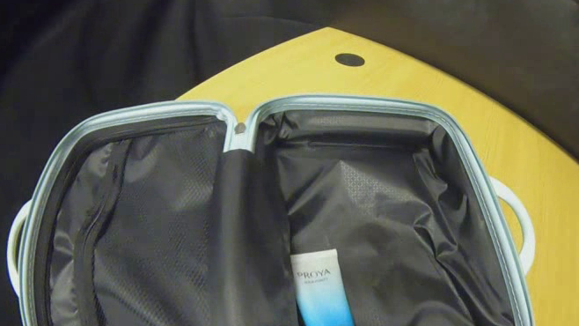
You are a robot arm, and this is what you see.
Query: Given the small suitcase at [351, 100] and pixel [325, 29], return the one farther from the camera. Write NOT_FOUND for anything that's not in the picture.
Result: pixel [325, 29]
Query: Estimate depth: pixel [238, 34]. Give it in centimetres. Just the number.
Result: 73.5
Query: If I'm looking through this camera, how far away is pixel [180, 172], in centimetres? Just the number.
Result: 24.4
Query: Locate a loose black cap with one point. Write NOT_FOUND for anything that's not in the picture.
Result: NOT_FOUND
